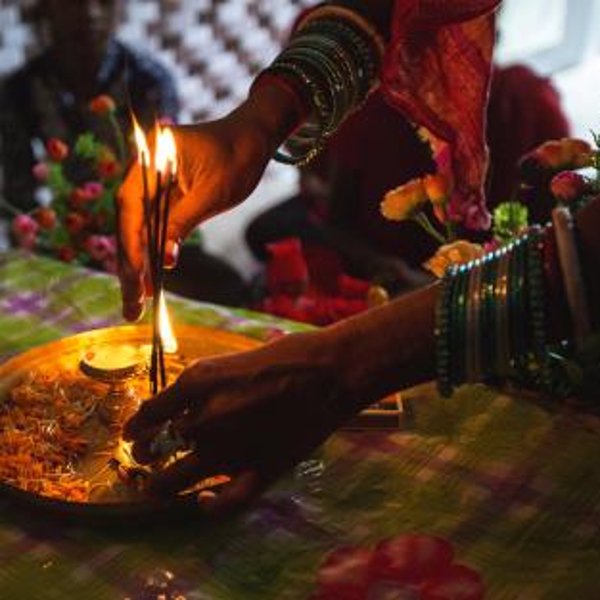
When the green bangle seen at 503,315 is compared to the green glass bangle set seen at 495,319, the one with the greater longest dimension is the green glass bangle set.
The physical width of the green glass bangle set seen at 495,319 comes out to 6.6 cm.
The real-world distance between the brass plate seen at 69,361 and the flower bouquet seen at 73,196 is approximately 32.2 cm.
